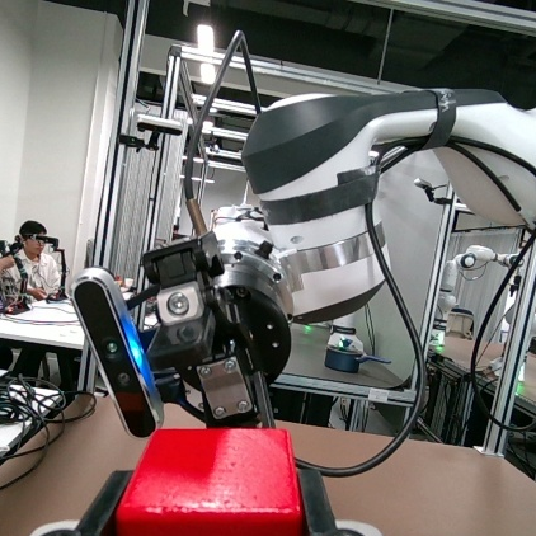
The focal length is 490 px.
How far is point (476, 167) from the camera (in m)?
0.44
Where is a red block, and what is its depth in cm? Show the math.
Location: (210, 517)
Opposite edges: (116, 518), (304, 518)
Span in pixels = 304 - 116 = 188 px
True span ≈ 4.7 cm
Depth = focal length · true span / span in pixels = 490 · 4.7 / 188 = 12.2 cm
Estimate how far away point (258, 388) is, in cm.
32.6
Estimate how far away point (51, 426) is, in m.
1.12
